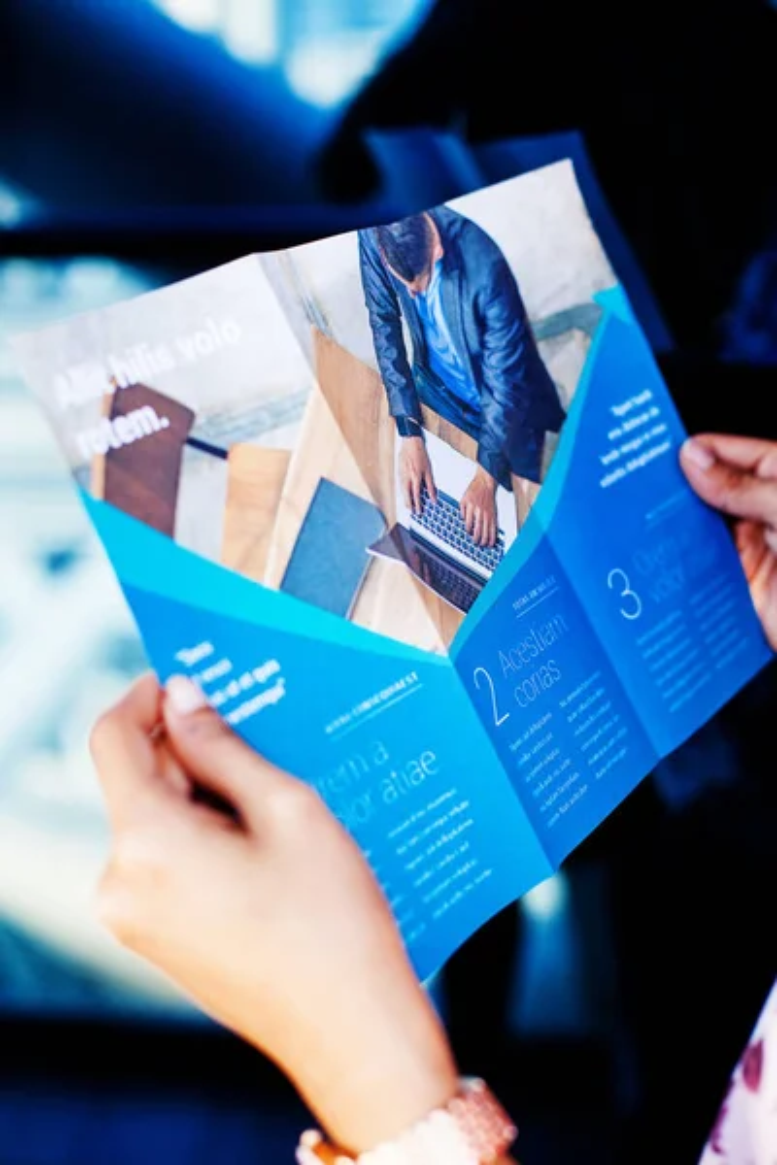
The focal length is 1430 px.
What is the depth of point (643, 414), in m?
0.612
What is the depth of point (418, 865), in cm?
50.0
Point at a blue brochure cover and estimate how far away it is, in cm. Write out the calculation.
Pixel: (414, 534)
Edge pixels: (228, 266), (612, 808)
Apparent size = √((612 − 228)² + (808 − 266)²) = 664 px
Actual size ≈ 24.0 cm
Depth = focal length × actual size ÷ apparent size = 1430 × 24.0 ÷ 664 = 51.7 cm
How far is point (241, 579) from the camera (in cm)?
47.2
